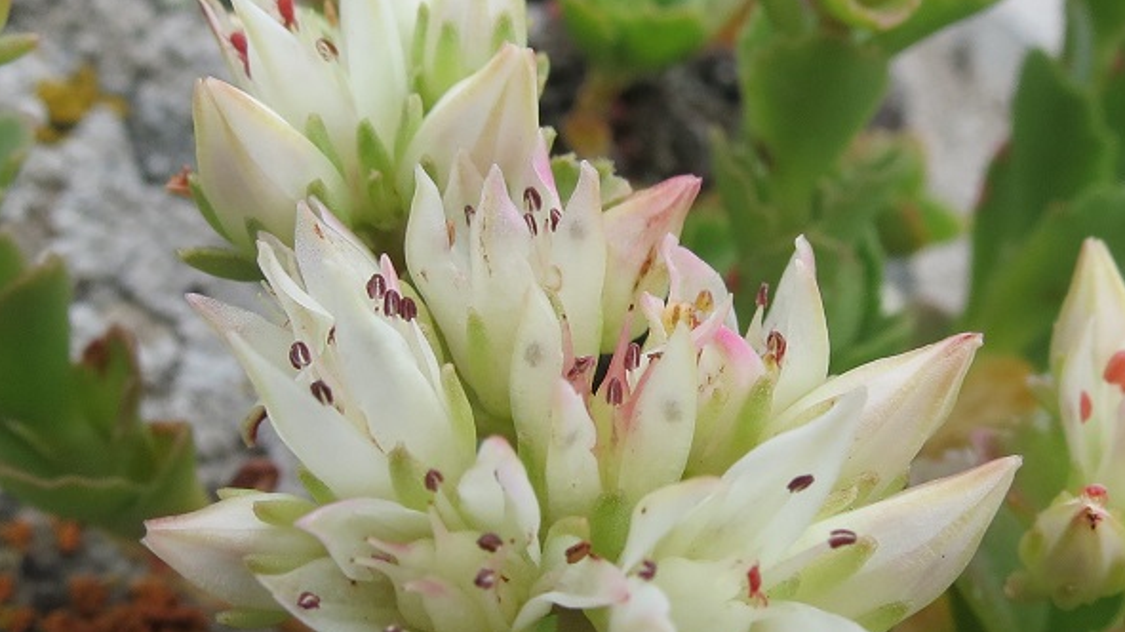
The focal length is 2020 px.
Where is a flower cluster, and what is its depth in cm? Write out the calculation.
Pixel: (581, 511)
Opposite edges: (269, 421), (929, 600)
Apparent size = sqrt((929 - 269)**2 + (600 - 421)**2) = 684 px
Actual size ~ 2.8 cm
Depth = focal length * actual size / apparent size = 2020 * 2.8 / 684 = 8.3 cm
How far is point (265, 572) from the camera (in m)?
0.084
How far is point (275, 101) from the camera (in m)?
0.093
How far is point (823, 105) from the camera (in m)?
0.118
